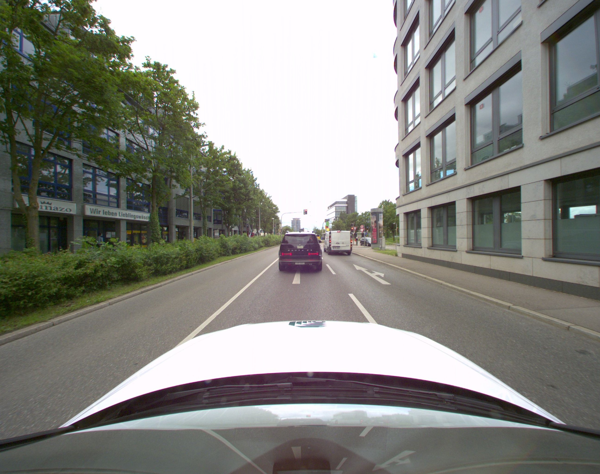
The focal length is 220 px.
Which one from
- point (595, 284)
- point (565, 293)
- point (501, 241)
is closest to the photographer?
point (595, 284)

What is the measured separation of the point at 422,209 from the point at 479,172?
12.6 ft

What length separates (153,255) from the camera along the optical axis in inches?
342

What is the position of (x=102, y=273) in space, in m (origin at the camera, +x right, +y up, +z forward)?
(-5.43, -1.00, 6.03)

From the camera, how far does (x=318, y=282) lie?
722 cm

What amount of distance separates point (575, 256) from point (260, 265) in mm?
11045

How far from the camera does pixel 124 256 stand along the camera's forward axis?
6.87 meters

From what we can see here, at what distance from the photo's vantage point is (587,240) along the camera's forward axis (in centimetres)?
506

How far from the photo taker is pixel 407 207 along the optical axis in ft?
43.7

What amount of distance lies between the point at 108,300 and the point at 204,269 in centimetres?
509

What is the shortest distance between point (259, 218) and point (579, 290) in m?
52.7

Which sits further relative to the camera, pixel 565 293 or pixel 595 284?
pixel 565 293

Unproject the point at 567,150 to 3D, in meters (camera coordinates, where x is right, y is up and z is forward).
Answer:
(6.10, 1.96, 5.19)

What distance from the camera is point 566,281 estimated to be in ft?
17.4

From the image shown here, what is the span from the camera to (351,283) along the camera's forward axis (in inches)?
277

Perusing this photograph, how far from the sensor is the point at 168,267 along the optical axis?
8.85 metres

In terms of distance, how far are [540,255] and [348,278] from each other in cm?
513

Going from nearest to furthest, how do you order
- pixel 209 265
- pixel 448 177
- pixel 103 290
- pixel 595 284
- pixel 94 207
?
pixel 595 284, pixel 103 290, pixel 448 177, pixel 209 265, pixel 94 207

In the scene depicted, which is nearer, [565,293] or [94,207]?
[565,293]

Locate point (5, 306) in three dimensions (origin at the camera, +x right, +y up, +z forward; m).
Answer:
(-5.61, -1.31, 4.21)

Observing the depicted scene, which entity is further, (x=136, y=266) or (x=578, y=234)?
(x=136, y=266)

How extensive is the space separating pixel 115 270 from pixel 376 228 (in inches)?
976

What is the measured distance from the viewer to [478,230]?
845 centimetres
